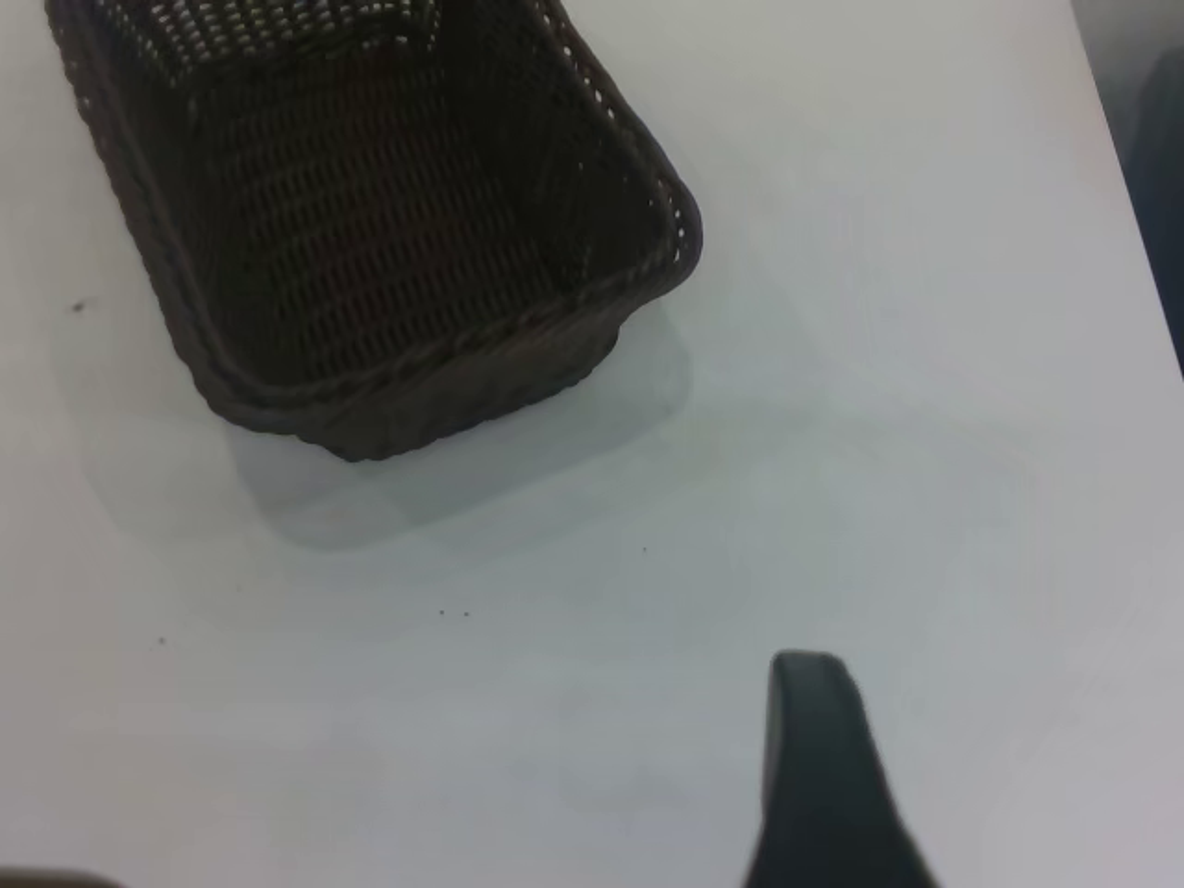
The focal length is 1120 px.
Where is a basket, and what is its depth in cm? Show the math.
Pixel: (372, 419)
Edges: (143, 261), (608, 74)
Size in the image = √((608 − 143)² + (261 − 74)²) = 501 px
Physical size ≈ 19.5 cm
Depth = focal length × physical size / size in the image = 1120 × 19.5 / 501 = 43.6 cm
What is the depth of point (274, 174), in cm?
54.7
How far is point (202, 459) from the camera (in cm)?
48.1
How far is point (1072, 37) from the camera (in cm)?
65.8
